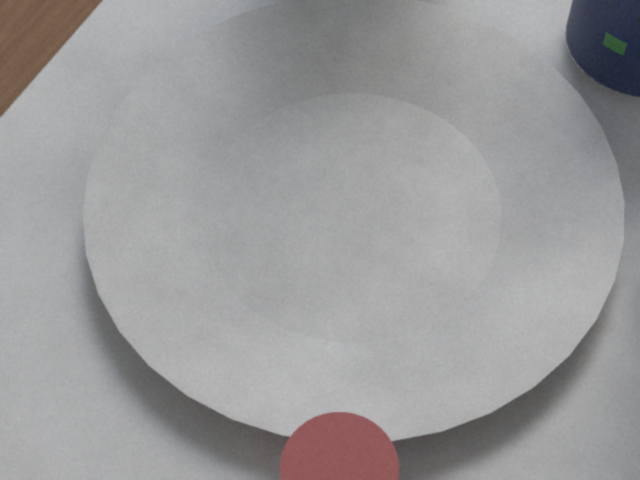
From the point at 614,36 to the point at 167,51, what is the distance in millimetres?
190

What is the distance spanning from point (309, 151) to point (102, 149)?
82 mm

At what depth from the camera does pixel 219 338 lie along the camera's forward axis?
381mm

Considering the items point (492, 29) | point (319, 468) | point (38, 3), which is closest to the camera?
point (319, 468)

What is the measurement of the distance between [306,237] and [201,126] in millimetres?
67

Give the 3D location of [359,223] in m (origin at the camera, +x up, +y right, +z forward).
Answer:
(0.006, 0.015, 0.414)

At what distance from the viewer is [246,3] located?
1.584 feet

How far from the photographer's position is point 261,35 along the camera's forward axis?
17.80 inches

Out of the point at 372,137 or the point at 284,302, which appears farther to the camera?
the point at 372,137

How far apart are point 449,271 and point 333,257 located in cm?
4.4

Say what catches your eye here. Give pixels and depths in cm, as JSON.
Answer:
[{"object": "plate", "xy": [353, 216], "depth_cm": 41.6}]

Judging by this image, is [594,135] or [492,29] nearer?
[594,135]

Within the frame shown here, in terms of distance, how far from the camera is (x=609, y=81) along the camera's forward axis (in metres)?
0.443

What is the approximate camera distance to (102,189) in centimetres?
40.9

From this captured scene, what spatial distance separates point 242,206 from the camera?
0.419 meters

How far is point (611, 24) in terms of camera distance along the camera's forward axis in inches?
16.53

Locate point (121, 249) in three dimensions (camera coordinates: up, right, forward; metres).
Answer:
(-0.004, -0.074, 0.397)

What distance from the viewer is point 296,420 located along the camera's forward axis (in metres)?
0.357
